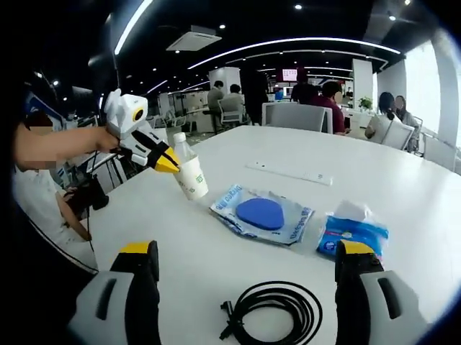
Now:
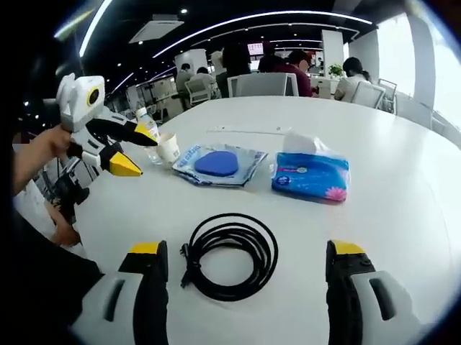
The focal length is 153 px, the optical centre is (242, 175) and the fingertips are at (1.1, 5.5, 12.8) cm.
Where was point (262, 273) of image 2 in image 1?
[299, 334]
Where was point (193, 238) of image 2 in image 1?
[239, 298]
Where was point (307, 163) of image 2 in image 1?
[353, 229]
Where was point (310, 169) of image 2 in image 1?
[354, 235]
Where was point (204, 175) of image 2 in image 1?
[246, 225]
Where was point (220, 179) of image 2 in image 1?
[265, 233]
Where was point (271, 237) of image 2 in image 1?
[318, 306]
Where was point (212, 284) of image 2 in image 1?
[252, 339]
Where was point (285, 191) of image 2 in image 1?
[330, 256]
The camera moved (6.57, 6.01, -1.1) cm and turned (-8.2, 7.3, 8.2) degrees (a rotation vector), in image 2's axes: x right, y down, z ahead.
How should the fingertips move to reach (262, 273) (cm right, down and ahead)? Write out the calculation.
Same point in image 1: (299, 334)
Lens distortion: too large to triangulate
Estimated depth: about 15.9 cm
Right of the camera: about 2.5 cm
Down from the camera: about 12.1 cm
From the fingertips = (right, down, depth) - fingertips = (2.5, 12.1, 15.9) - (1.1, 5.5, 12.8) = (1.4, 6.6, 3.1) cm
Between the fingers? no
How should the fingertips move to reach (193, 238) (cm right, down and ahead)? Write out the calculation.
Same point in image 1: (239, 298)
Lens distortion: too large to triangulate
Estimated depth: about 19.9 cm
Right of the camera: about -7.1 cm
Down from the camera: about 9.2 cm
From the fingertips = (right, down, depth) - fingertips = (-7.1, 9.2, 19.9) - (1.1, 5.5, 12.8) = (-8.2, 3.7, 7.1) cm
Between the fingers? no
